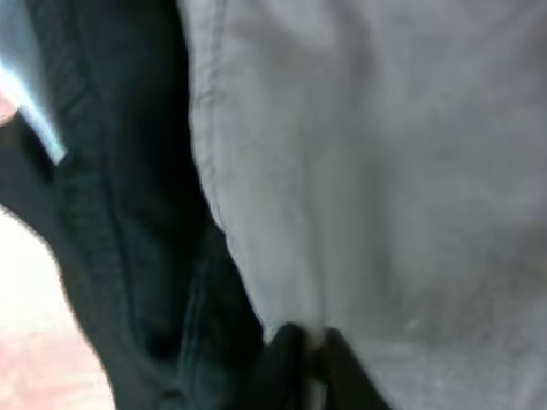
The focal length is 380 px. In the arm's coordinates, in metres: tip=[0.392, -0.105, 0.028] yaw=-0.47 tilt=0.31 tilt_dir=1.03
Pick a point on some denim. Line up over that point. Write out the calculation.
Denim: pixel (90, 174)
Spot straight below the gripper: (307, 305)
Offset right in the picture ≈ -0.056 m
Offset up in the picture ≈ 0.042 m
Picture right, in the arm's axes = (cos(yaw), sin(yaw)) = (cos(-0.47), sin(-0.47)) = (0.892, -0.453)
Picture up, in the arm's axes = (-sin(yaw), cos(yaw)) = (0.453, 0.892)
Move = offset right · picture right + offset up · picture up = -0.056 · (0.892, -0.453) + 0.042 · (0.453, 0.892) = (-0.031, 0.063) m
Target = tip + move = (0.392, -0.105) + (-0.031, 0.063) = (0.361, -0.042) m
Length of the move = √((-0.031)² + 0.063²) = 0.070 m
Lined up already (within 0.02 m)? 0.070 ≥ 0.02, so no
